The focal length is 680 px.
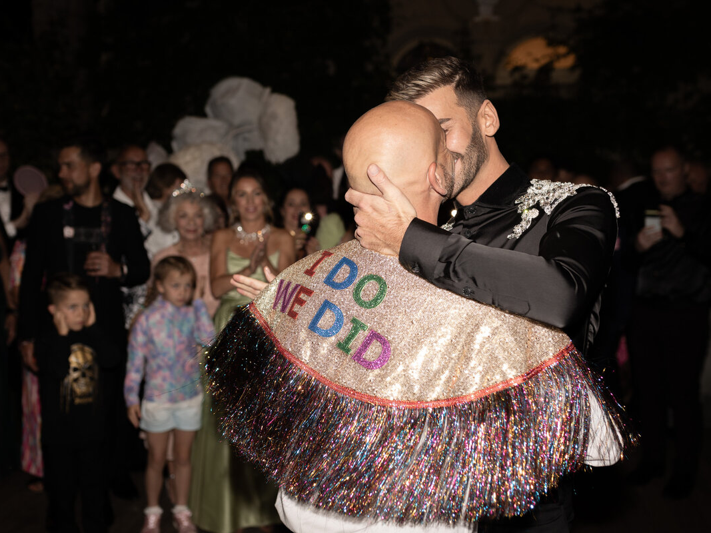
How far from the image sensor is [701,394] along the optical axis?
228 inches

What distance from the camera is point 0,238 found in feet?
14.2

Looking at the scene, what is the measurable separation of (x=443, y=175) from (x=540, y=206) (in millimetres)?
336

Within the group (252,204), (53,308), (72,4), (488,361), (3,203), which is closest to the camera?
(488,361)

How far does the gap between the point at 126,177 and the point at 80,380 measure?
193 cm

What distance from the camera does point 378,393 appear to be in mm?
1449

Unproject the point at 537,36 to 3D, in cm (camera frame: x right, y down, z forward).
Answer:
(454, -572, 1689)

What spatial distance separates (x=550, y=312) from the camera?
4.25 feet

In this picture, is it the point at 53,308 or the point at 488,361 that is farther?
the point at 53,308

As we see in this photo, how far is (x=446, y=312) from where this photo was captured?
143 centimetres

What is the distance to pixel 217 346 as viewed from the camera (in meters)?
1.77

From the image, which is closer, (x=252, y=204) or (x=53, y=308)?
(x=53, y=308)

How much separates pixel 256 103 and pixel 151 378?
399 centimetres

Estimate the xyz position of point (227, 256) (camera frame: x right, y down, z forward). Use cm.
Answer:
(-77, -6, 407)

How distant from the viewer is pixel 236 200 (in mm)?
4216

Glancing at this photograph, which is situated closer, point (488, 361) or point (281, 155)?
point (488, 361)

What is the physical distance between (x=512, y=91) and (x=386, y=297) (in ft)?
24.8

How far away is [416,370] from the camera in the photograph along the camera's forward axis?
1.43 metres

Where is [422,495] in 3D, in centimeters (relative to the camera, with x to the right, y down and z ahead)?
(14, 46, 137)

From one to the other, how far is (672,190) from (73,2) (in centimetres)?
1093

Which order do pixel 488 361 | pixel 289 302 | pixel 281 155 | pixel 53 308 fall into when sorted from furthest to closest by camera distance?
pixel 281 155
pixel 53 308
pixel 289 302
pixel 488 361

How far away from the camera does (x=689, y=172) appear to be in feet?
19.0

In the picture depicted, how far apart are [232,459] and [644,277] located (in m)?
2.79
